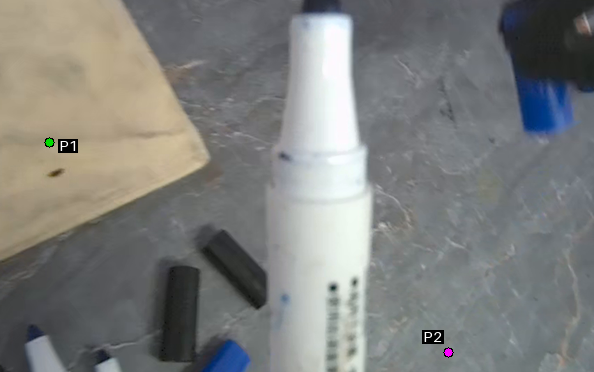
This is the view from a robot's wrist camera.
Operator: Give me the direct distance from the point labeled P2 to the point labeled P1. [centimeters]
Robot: Approximately 21.0 centimetres.
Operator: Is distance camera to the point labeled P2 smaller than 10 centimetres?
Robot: No
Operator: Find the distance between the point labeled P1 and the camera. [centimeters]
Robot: Close to 18.6 centimetres.
